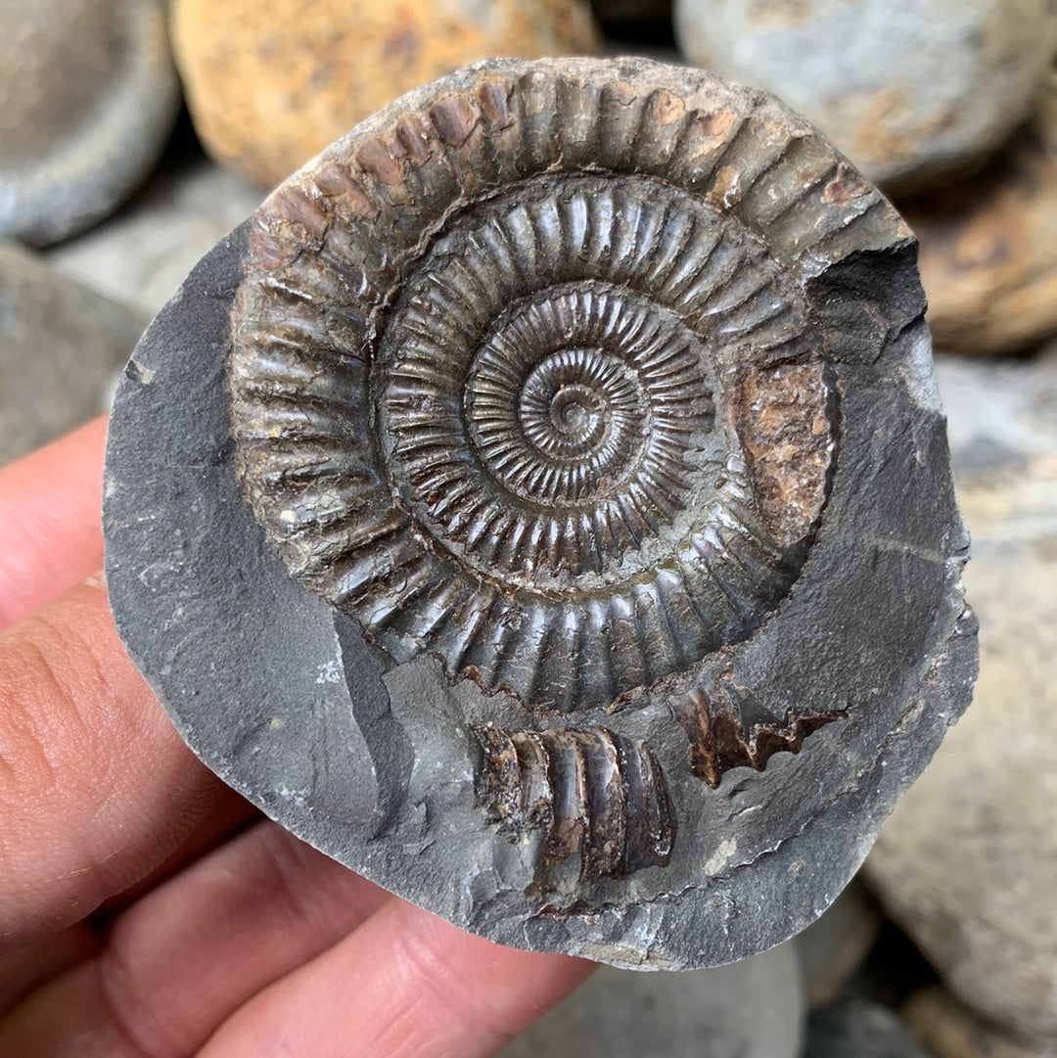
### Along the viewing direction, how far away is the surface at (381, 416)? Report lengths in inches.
5.9

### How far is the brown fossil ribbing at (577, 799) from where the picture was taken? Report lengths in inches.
5.7

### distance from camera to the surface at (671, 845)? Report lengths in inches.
5.9

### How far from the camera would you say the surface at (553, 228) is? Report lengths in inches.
5.9

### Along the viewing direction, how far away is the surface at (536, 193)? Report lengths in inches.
5.9

